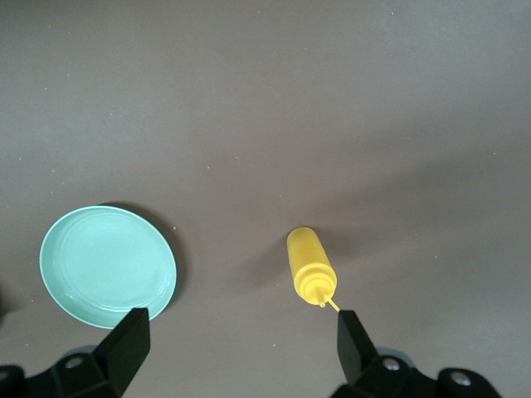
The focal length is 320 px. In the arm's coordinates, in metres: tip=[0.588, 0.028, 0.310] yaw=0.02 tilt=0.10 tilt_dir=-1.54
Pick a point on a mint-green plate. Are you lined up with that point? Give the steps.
Mint-green plate: pixel (108, 264)
Spot straight below the gripper: (257, 194)
Offset right in the image: about -0.230 m
Offset up in the image: about -0.106 m
Image right, in the arm's axes = (cos(yaw), sin(yaw)) = (cos(0.02), sin(0.02)) = (1.000, 0.020)
Image up, in the arm's axes = (-sin(yaw), cos(yaw)) = (-0.020, 1.000)
Move = offset right * image right + offset up * image up = -0.230 * (1.000, 0.020) + (-0.106) * (-0.020, 1.000) = (-0.228, -0.111) m
Target = tip + move = (0.588, 0.028) + (-0.228, -0.111) = (0.360, -0.083) m
Length of the move = sqrt((-0.228)^2 + (-0.111)^2) = 0.254 m
Lined up (within 0.02 m)? 0.254 >= 0.02, so no
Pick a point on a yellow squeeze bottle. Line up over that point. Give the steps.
Yellow squeeze bottle: pixel (312, 271)
Spot straight below the gripper: (257, 194)
Offset right in the image: about 0.061 m
Offset up in the image: about -0.057 m
Image right, in the arm's axes = (cos(yaw), sin(yaw)) = (cos(0.02), sin(0.02)) = (1.000, 0.020)
Image up, in the arm's axes = (-sin(yaw), cos(yaw)) = (-0.020, 1.000)
Move = offset right * image right + offset up * image up = 0.061 * (1.000, 0.020) + (-0.057) * (-0.020, 1.000) = (0.062, -0.056) m
Target = tip + move = (0.588, 0.028) + (0.062, -0.056) = (0.650, -0.028) m
Length of the move = sqrt(0.062^2 + (-0.056)^2) = 0.084 m
Lined up before the move (within 0.02 m)? 0.084 >= 0.02, so no
